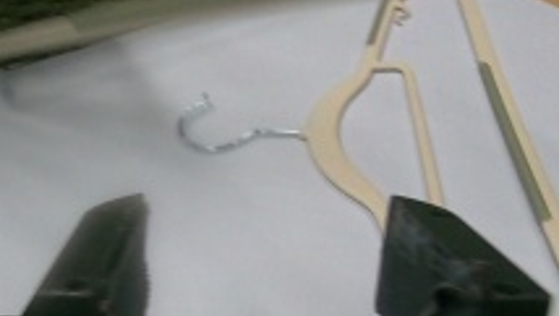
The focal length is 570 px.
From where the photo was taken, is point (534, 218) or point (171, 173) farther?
point (171, 173)

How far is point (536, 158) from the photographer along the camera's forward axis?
339 mm

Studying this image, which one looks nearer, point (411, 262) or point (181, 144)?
point (411, 262)

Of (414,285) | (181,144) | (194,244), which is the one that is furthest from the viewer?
(181,144)

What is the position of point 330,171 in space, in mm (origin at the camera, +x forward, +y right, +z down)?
(334, 28, 8)

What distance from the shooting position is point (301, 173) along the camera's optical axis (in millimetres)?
335

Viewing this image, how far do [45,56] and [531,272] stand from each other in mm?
371

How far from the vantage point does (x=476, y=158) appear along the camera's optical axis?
34.3 centimetres

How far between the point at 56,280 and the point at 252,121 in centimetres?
30.5

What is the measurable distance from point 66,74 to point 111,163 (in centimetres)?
11.9

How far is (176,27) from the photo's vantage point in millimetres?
474

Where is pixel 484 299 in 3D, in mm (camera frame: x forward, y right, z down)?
(71, 25, 17)

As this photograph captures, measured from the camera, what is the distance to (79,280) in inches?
2.84

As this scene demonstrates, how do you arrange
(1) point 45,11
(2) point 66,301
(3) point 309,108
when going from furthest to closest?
(1) point 45,11, (3) point 309,108, (2) point 66,301

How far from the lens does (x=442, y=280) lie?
8.1 centimetres

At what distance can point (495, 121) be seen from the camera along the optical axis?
36.7cm

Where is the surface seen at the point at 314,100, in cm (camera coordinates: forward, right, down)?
(39.0, 2.2, -3.7)

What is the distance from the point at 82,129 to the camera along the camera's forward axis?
373mm

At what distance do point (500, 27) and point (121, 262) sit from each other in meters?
0.430

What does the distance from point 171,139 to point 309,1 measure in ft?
0.661

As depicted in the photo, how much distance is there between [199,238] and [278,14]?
0.812ft

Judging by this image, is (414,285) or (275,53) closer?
(414,285)

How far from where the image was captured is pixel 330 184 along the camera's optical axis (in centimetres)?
32.8
